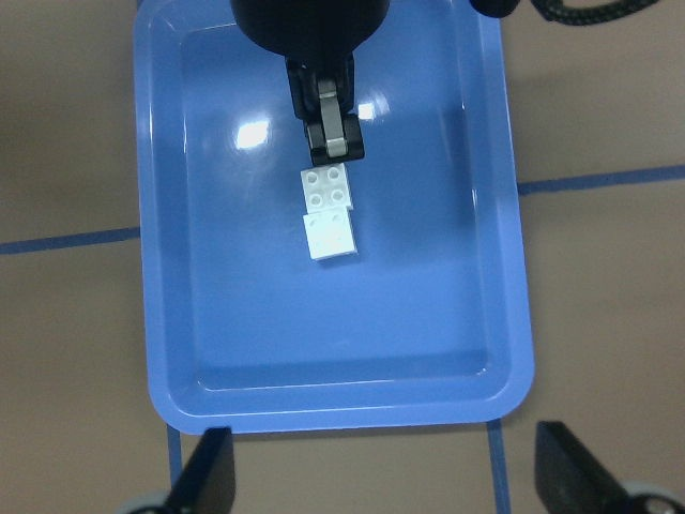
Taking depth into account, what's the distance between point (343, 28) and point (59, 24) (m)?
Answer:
0.323 metres
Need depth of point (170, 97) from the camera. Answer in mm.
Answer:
390 millimetres
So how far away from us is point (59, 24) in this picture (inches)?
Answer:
16.3 inches
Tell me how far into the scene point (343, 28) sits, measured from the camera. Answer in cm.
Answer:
21.8 centimetres
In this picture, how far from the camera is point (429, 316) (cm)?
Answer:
35.9 centimetres
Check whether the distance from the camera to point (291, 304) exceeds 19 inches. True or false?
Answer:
false
